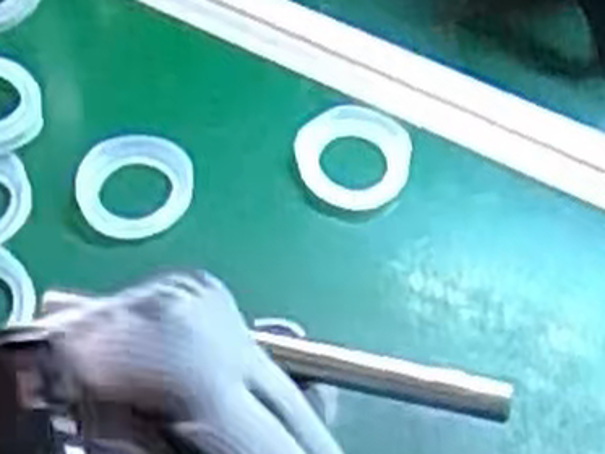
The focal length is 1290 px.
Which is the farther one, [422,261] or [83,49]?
[83,49]

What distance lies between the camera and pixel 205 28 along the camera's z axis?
0.742 m

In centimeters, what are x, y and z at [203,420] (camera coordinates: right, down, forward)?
(-2.2, 4.2, 28.3)

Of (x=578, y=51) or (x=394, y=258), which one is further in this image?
(x=578, y=51)

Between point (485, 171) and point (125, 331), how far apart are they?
0.428 metres

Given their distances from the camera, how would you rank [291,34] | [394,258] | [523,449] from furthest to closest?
[291,34], [394,258], [523,449]

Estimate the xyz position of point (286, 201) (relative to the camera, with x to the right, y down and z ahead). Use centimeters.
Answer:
(-0.8, -1.3, 66.8)

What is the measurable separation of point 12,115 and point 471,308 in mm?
258

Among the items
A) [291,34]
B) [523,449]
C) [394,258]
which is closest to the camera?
[523,449]

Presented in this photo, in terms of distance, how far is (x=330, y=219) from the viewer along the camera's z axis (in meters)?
0.665

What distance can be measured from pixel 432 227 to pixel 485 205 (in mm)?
34

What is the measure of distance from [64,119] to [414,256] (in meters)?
0.196

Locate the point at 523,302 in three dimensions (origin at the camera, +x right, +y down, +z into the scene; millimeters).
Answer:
(107, 37, 626)

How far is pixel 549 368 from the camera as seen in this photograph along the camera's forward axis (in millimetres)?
607

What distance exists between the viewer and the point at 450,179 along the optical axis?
2.229ft

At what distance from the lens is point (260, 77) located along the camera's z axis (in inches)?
27.77

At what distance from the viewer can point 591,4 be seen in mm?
725

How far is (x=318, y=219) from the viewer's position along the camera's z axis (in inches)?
26.21

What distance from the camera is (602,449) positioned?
1.930ft

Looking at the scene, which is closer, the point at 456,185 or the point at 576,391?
the point at 576,391

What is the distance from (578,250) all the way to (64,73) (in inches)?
11.29

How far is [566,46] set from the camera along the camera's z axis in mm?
737

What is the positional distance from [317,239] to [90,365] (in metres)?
0.385
